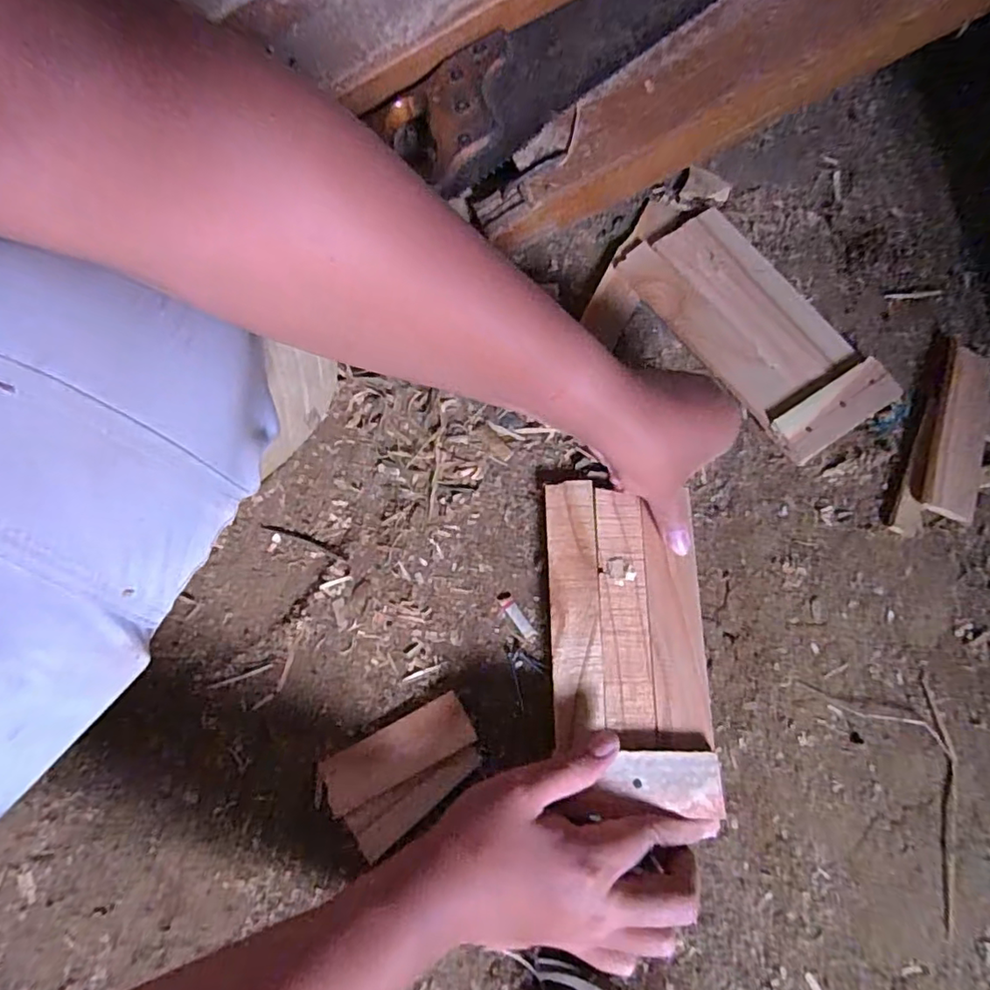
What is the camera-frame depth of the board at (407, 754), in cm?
38.1
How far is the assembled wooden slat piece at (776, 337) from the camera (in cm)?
46.5
